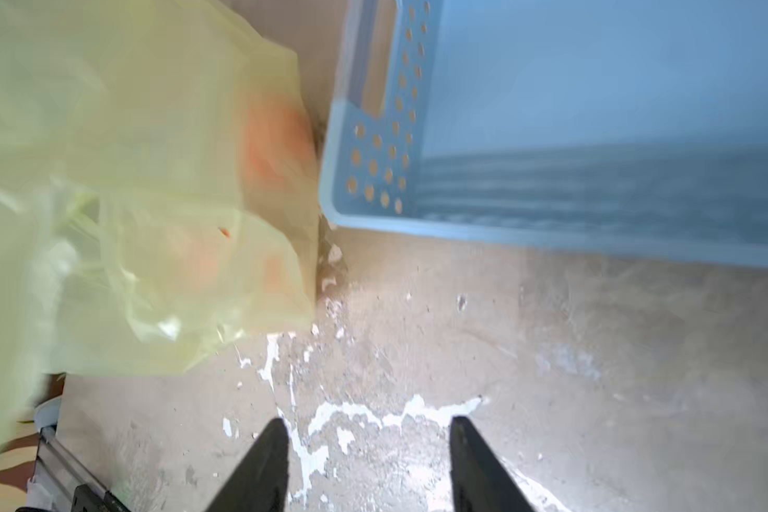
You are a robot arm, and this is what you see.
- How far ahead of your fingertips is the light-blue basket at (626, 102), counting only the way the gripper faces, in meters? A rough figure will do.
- 0.13 m
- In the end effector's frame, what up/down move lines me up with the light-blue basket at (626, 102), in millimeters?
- Up: 65 mm
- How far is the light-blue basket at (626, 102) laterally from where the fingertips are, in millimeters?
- Right: 136 mm
